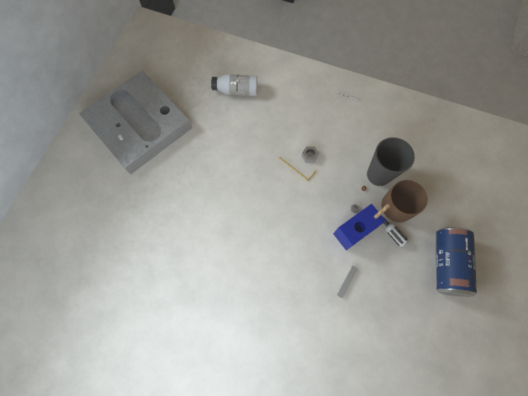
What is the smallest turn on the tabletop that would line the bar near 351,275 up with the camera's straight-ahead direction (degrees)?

32 deg

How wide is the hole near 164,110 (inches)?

0.9 inches

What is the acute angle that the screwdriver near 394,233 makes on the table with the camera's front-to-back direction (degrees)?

36 deg

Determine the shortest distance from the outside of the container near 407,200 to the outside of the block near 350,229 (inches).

1.2 inches

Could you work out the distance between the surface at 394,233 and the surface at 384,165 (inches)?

6.1 inches

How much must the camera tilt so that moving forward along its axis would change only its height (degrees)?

19 deg

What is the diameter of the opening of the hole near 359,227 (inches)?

0.8 inches

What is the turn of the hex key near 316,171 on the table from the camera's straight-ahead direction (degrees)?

48 deg

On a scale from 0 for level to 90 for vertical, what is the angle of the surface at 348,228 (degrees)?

0 deg

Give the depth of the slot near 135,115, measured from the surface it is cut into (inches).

0.6 inches

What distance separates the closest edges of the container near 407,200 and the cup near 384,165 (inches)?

0.4 inches

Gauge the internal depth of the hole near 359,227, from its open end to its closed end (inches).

1.0 inches

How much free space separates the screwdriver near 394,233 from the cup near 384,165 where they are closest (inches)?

2.4 inches

